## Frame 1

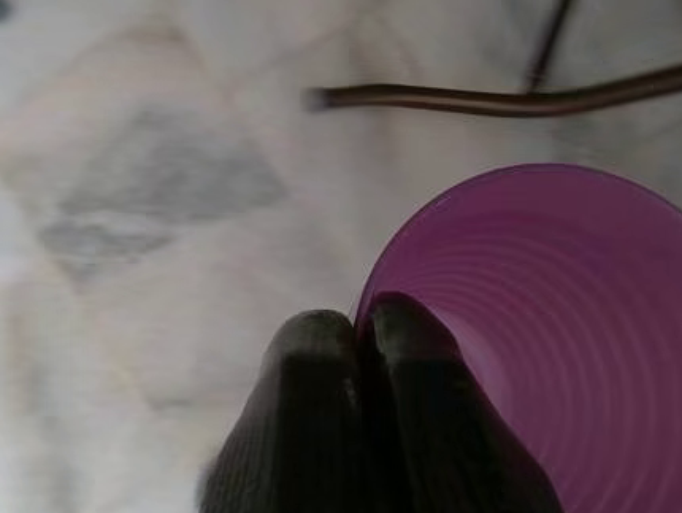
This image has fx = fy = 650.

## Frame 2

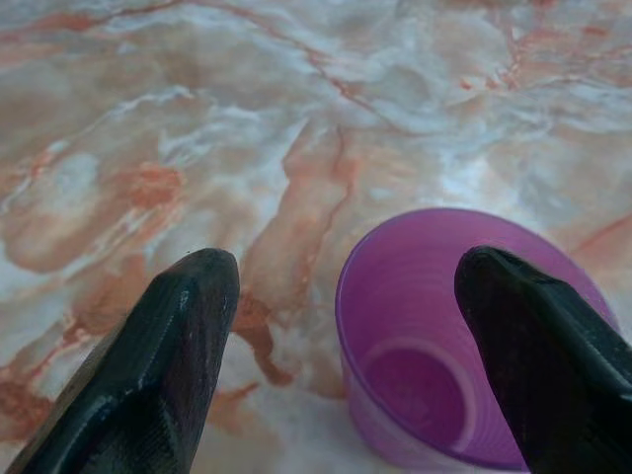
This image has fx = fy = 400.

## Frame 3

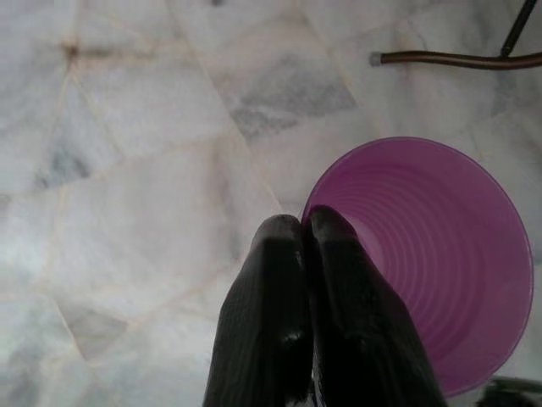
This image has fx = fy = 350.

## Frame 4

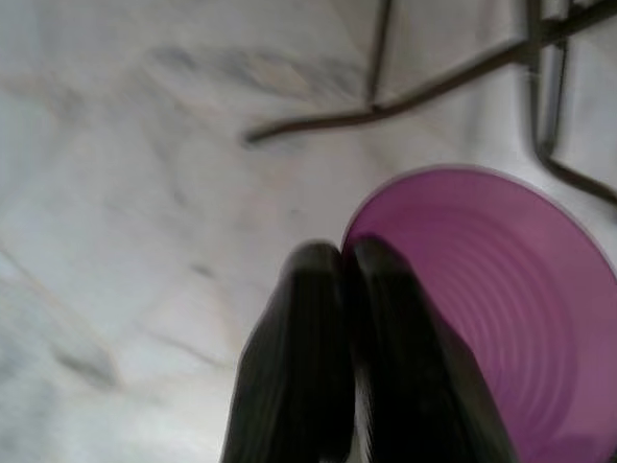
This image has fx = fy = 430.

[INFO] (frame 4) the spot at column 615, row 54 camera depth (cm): 76.0
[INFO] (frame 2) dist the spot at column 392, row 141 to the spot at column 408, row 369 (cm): 16.9
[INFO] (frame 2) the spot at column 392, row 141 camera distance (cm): 29.0
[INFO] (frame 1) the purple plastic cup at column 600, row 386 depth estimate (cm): 13.8
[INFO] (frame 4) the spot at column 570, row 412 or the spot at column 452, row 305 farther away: spot at column 452, row 305
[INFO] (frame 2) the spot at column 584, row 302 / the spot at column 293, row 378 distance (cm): 13.4
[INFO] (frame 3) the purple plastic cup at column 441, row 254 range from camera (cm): 12.9
